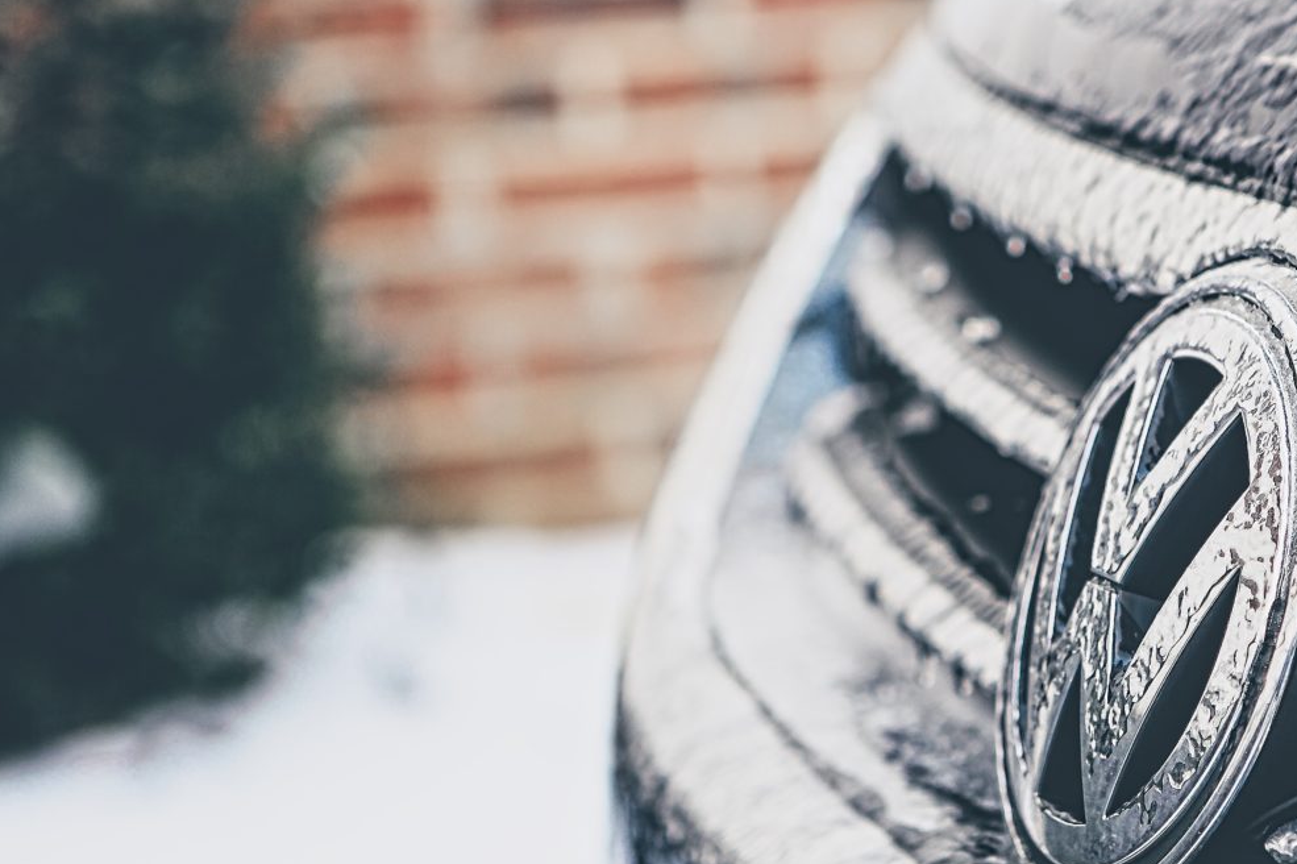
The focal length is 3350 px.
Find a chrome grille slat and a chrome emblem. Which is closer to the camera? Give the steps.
Chrome grille slat: pixel (894, 543), depth ≈ 85.3 cm
Chrome emblem: pixel (1175, 581), depth ≈ 67.8 cm
Depths: 67.8 < 85.3
Closer: chrome emblem
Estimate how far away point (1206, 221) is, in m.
0.714
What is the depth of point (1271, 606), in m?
0.642
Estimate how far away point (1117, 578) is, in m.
0.685
